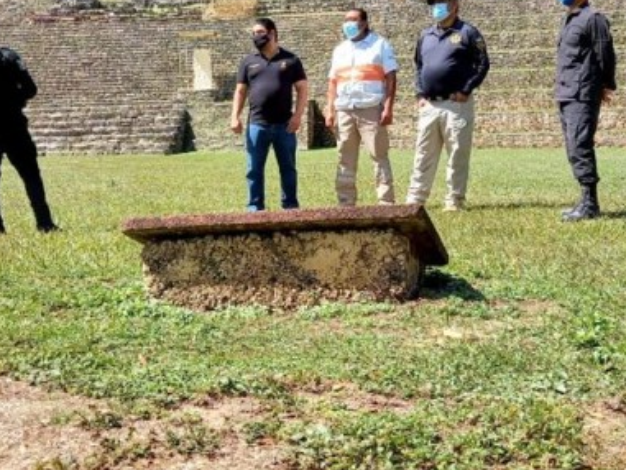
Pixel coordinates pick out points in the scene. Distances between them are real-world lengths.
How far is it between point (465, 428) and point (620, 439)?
40cm

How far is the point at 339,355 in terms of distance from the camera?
2.89 m

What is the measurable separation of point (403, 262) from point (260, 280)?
0.62m

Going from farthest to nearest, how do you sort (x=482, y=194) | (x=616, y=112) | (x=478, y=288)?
(x=616, y=112)
(x=482, y=194)
(x=478, y=288)

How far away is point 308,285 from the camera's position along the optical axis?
3587mm

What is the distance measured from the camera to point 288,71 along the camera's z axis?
598 centimetres

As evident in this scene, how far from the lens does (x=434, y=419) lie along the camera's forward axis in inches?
89.4

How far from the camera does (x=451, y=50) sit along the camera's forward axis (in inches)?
243

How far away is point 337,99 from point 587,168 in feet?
6.21

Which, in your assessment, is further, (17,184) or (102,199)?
(17,184)

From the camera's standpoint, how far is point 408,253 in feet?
11.8

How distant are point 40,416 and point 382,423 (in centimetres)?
99

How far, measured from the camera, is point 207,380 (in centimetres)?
265

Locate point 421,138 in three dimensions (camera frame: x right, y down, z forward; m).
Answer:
(0.85, -0.75, 6.39)

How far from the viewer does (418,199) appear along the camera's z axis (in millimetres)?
6264

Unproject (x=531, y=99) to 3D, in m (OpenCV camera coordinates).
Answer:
(4.74, -2.95, 17.76)

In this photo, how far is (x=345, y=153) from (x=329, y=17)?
20927 mm

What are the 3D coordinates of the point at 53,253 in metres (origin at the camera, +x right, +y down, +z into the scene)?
(-1.54, 0.11, 4.95)

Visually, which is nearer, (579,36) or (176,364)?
(176,364)

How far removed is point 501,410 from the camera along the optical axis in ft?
7.57

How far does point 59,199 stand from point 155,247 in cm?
542

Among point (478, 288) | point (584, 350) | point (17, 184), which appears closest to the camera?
point (584, 350)

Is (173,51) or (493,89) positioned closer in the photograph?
(493,89)
